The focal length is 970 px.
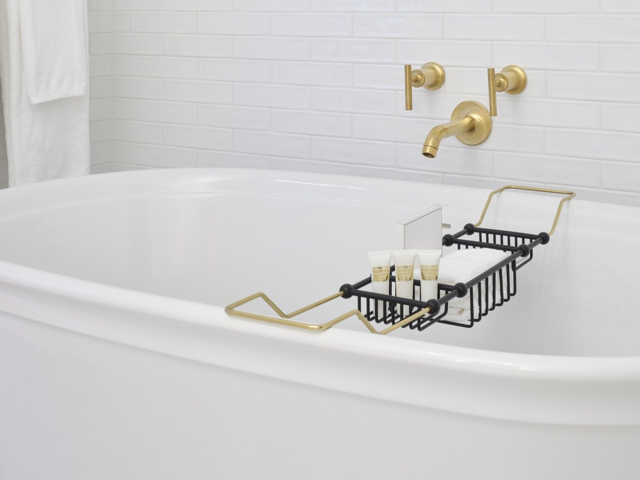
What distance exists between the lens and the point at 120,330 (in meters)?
1.69

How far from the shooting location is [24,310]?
1835mm

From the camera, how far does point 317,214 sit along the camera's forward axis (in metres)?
2.59

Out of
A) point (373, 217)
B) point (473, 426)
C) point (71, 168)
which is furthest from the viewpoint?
point (71, 168)

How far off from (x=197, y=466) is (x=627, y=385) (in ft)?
2.54

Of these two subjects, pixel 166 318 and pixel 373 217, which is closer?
pixel 166 318

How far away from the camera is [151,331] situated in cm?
164

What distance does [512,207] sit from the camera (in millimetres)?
2328

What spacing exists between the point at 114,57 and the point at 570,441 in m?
2.45

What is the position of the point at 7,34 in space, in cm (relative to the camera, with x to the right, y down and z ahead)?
(-91, -60, 283)

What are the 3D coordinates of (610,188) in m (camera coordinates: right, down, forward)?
(0.74, -0.13, 2.45)

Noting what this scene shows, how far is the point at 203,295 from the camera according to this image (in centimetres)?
271

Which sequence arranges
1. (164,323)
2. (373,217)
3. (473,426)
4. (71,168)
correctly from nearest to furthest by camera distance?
(473,426)
(164,323)
(373,217)
(71,168)

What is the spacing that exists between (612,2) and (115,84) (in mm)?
1739

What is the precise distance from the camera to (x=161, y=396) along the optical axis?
168 centimetres

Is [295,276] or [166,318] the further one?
[295,276]

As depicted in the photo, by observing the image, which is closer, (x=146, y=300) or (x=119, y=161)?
(x=146, y=300)

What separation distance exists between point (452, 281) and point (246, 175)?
3.27 feet

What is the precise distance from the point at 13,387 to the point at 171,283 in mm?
819

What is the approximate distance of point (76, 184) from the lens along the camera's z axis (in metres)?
2.63

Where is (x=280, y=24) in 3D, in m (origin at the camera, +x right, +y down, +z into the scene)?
(-0.12, -0.66, 2.95)

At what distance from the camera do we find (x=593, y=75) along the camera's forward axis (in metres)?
2.42

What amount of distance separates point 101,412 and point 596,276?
113 centimetres
